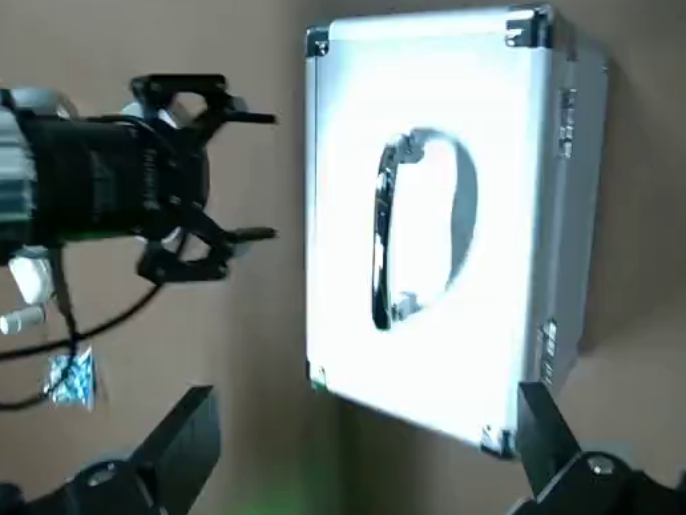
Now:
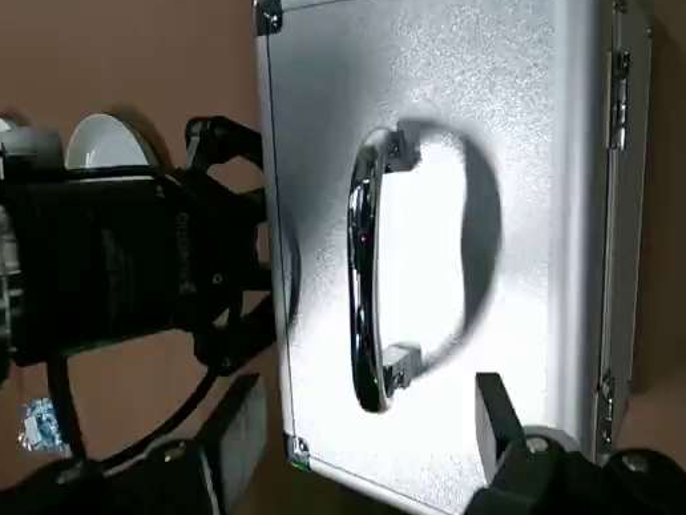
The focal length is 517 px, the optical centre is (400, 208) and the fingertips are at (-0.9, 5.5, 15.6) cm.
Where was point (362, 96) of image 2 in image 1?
[385, 108]
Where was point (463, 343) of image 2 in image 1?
[448, 293]
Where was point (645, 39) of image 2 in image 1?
[600, 74]
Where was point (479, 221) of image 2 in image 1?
[464, 204]
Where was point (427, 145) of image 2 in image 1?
[430, 147]
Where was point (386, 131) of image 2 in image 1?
[402, 135]
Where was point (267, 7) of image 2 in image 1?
[318, 37]
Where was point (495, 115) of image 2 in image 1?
[479, 129]
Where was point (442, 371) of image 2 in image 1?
[432, 311]
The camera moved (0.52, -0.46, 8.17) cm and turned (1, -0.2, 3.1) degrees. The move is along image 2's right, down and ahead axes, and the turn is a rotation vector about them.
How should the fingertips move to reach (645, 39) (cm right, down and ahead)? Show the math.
Match in image 1: (600, 74)
Lens distortion: small
With the camera's turn undone = (600, 74) rotated by (-1, 0.2, -3.1) degrees = (594, 73)
Shift in x = 594 - 645 = -51 px
Pixels from centre = 594 - 400 = 194 px
Depth = (focal length * move right - pixels from centre * move ahead) / shift = (517 * 0.52 - 194 * 8.17) / (-51) = (268.84 - 1584.98) / (-51) = -1316.14 / (-51) = 25.8 cm
Right of the camera ≈ 12.3 cm
Down from the camera ≈ -8.5 cm
From the fingertips = (right, down, depth) - fingertips = (12.3, -8.5, 25.8) - (-0.9, 5.5, 15.6) = (13.2, -14.0, 10.2) cm
Between the fingers? no
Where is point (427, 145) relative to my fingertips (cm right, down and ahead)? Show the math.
Match in image 1: (430, 147)
Lens distortion: small
With the camera's turn undone = (430, 147) rotated by (-1, 0.2, -3.1) degrees = (429, 155)
Shift in y = 155 - 145 = 10 px
Pixels from centre = 155 - 208 = -53 px
Depth = (focal length * move down - pixels from centre * move ahead) / shift = (517 * (-0.46) - (-53) * 8.17) / 10 = (-237.82 - (-433.01)) / 10 = 195.19 / 10 = 19.5 cm
Right of the camera = (x - centre x) * depth / focal length = (427 - 400) * 19.5 / 517 = 1.0 cm
Down from the camera = (y - centre y) * depth / focal length = (145 - 208) * 19.5 / 517 = -2.4 cm
From the fingertips = (right, down, depth) - fingertips = (1.0, -2.4, 19.5) - (-0.9, 5.5, 15.6) = (1.9, -7.9, 3.9) cm
Between the fingers? no
